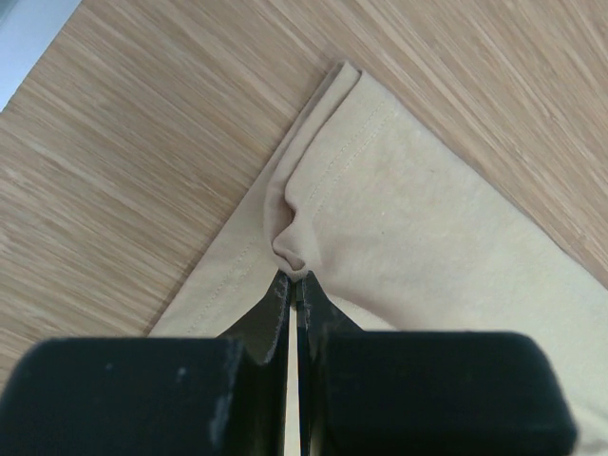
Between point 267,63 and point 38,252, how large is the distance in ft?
0.419

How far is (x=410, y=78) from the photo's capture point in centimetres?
18.5

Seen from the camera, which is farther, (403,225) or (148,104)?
(403,225)

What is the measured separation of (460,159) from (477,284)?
2.97 inches

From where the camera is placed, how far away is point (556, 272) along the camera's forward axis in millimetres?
235

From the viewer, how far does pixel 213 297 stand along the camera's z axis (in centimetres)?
18.0

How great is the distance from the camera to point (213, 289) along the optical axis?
0.179 m

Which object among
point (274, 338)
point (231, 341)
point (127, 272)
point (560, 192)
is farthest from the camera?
point (560, 192)

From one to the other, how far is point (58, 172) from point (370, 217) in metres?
0.141

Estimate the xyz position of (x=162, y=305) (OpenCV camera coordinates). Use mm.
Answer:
(-67, 36, 175)

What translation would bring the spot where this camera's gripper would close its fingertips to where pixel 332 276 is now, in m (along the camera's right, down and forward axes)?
(0.018, 0.006, 0.043)

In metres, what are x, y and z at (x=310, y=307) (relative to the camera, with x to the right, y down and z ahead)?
(0.001, 0.021, 0.102)

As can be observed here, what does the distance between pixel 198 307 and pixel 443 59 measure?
0.569 ft

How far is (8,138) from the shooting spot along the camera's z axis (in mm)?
145

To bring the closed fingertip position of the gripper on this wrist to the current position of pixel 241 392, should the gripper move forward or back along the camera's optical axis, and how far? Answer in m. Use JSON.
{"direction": "back", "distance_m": 0.110}

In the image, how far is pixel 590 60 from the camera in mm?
213

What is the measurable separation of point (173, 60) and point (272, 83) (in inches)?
1.67

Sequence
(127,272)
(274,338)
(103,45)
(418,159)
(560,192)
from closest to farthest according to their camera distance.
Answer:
(274,338), (103,45), (127,272), (418,159), (560,192)

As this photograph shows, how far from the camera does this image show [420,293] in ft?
0.685

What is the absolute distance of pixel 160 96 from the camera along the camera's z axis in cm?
15.6

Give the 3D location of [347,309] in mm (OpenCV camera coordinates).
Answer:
(23, 42, 199)

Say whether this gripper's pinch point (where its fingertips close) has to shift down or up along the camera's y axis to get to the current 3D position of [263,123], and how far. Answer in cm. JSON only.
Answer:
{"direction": "up", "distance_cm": 6.7}

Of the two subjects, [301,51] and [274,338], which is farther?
[301,51]

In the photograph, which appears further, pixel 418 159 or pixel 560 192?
pixel 560 192

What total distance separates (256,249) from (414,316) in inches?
3.93

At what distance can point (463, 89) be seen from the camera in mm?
194

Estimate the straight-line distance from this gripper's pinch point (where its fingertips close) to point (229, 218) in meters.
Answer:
0.047
